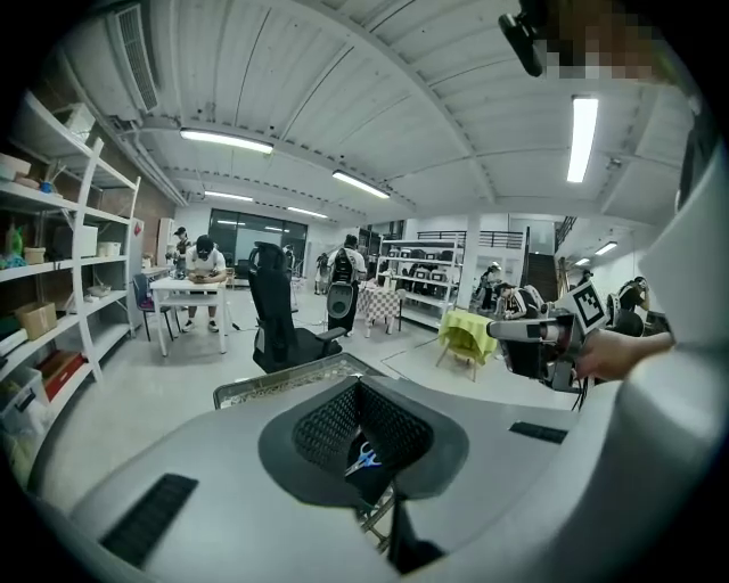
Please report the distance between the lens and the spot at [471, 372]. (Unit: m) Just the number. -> 1.86
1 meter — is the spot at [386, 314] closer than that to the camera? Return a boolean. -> false
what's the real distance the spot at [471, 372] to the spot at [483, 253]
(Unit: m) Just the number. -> 6.50
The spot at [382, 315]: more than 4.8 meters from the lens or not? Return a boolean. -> false
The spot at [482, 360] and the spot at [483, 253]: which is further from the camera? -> spot at [483, 253]
